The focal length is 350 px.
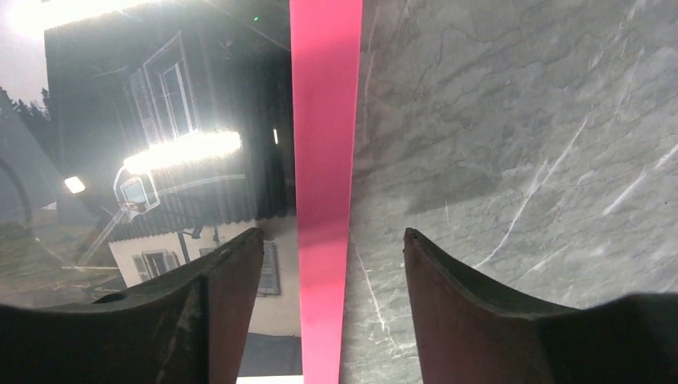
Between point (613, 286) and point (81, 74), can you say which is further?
point (613, 286)

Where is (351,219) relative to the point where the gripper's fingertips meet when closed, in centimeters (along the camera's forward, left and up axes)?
(1.3, -0.9, 0.5)

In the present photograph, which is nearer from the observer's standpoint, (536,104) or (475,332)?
(475,332)

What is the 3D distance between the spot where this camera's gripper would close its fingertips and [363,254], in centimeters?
3.1

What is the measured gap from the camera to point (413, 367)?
233 millimetres

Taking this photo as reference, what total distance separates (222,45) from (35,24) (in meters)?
0.058

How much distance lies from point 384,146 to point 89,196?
12.7 cm

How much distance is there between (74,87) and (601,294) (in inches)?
10.94

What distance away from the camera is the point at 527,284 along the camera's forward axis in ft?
0.637

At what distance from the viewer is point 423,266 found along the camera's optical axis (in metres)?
0.108

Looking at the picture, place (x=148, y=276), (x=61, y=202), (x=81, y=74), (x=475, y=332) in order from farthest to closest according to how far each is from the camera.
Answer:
1. (x=148, y=276)
2. (x=61, y=202)
3. (x=81, y=74)
4. (x=475, y=332)

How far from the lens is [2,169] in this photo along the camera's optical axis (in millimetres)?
137

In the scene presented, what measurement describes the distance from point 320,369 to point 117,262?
4.83 inches

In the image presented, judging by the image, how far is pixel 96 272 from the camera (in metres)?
0.169

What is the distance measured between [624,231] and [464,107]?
4.67 inches

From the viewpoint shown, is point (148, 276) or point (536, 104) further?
point (148, 276)

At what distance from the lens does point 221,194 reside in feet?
0.491

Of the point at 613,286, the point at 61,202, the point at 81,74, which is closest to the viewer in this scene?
the point at 81,74

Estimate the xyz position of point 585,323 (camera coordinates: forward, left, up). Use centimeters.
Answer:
(4.0, -2.8, -1.6)

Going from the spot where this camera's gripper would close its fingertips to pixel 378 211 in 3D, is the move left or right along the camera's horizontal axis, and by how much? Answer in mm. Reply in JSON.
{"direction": "right", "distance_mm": 21}

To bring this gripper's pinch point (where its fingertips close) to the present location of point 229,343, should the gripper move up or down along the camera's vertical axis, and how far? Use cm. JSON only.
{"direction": "down", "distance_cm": 2.9}

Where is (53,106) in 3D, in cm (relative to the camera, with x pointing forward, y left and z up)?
(12.5, 10.7, 3.0)

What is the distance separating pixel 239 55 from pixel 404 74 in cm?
5.9

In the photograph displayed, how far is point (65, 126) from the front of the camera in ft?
0.423

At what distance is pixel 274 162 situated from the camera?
0.142 metres

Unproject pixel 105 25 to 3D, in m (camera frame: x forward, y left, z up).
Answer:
(0.111, 0.078, 0.053)

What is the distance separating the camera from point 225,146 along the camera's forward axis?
0.137 metres
